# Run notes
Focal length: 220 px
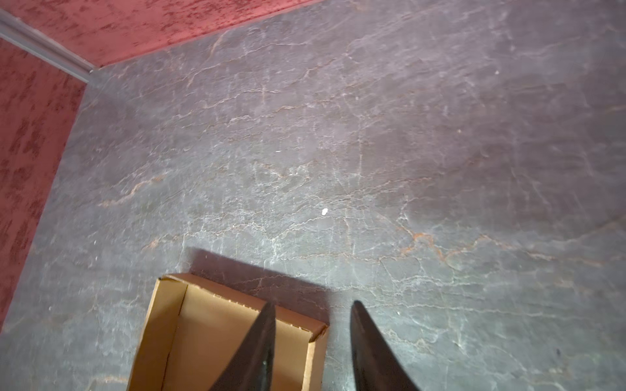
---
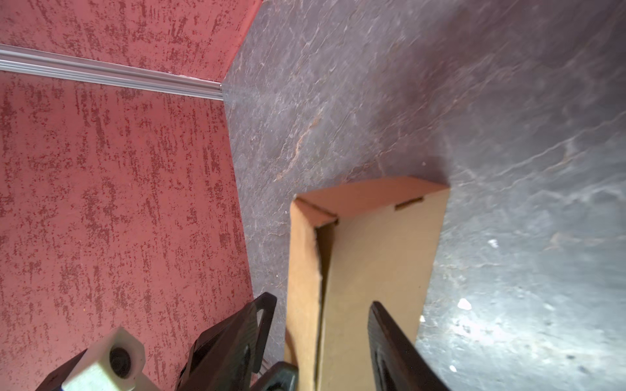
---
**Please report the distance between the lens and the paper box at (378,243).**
13.7 cm

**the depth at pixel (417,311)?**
21.3 cm

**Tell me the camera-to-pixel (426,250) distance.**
18.9 cm

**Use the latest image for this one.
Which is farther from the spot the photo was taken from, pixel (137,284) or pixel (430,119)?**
pixel (137,284)

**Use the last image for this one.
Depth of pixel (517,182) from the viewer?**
15.8 cm

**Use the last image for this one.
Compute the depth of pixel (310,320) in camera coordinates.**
12.6 cm

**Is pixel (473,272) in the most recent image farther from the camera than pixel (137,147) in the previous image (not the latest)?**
no

